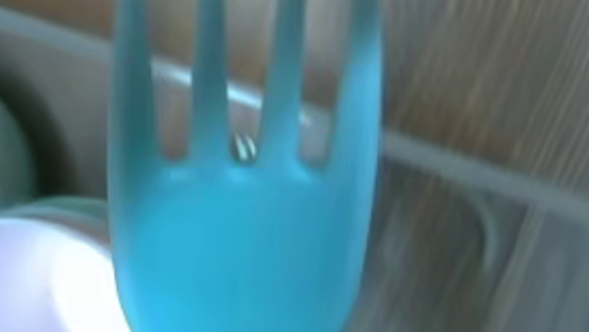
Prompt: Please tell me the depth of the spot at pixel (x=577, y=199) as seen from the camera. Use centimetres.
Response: I'd estimate 25.7 cm.

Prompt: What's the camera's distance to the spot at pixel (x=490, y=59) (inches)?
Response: Depth: 9.9 in.

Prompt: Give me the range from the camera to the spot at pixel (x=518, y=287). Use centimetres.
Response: Its depth is about 26.5 cm.

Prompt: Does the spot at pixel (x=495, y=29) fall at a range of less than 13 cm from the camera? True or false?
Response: False.

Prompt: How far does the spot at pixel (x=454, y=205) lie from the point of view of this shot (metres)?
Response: Looks like 0.263 m.

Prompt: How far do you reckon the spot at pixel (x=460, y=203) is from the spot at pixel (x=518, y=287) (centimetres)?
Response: About 3.8 cm.

